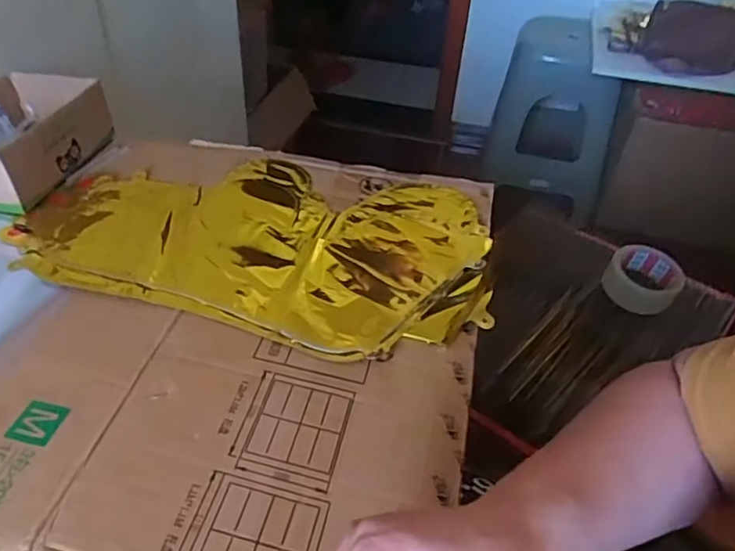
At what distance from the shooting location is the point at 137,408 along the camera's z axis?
1.406 ft

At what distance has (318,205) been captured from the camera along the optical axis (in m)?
0.648

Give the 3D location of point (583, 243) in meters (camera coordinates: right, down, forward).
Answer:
(0.376, -0.057, 1.075)

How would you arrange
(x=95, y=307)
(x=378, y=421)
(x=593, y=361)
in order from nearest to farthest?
(x=378, y=421) → (x=95, y=307) → (x=593, y=361)

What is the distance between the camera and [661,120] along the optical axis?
1955mm

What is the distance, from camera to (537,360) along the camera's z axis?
0.808 meters

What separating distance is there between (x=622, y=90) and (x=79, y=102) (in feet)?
6.296

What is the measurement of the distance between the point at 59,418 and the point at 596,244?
36.00 inches

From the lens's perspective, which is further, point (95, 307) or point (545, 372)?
point (545, 372)

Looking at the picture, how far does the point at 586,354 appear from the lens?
32.87 inches

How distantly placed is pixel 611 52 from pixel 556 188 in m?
0.467

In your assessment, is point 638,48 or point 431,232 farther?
point 638,48

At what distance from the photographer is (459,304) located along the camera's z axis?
1.741ft

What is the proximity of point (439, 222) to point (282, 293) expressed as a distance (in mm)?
198

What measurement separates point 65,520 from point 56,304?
0.665 ft

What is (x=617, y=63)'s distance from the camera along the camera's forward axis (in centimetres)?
184.0

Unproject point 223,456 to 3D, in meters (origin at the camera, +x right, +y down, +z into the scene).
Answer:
(-0.098, 0.124, 0.406)

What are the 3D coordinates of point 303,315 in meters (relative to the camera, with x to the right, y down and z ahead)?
(-0.054, 0.034, 0.504)

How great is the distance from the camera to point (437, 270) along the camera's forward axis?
1.905 feet

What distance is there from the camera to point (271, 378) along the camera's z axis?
0.461 metres

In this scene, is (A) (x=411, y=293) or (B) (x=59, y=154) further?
(B) (x=59, y=154)

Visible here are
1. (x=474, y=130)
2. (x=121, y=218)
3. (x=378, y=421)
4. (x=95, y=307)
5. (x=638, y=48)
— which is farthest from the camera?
(x=474, y=130)

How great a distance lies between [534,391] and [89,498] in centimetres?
56.0
